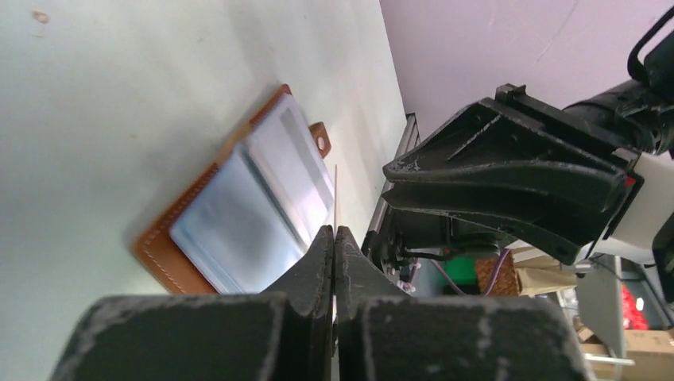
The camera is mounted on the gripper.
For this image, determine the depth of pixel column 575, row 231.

19.6 cm

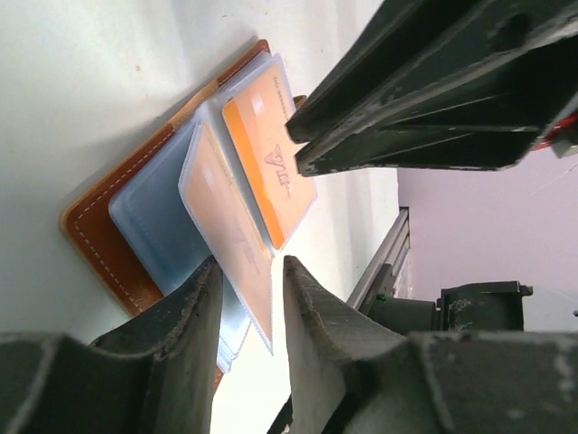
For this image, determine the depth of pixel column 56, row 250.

10.7 cm

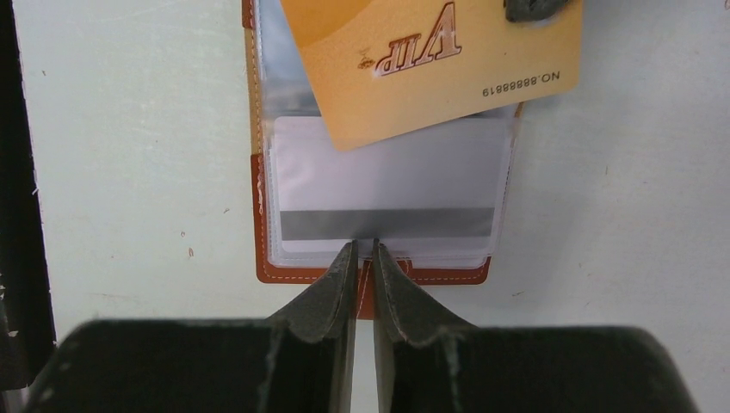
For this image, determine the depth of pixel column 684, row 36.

14.5 cm

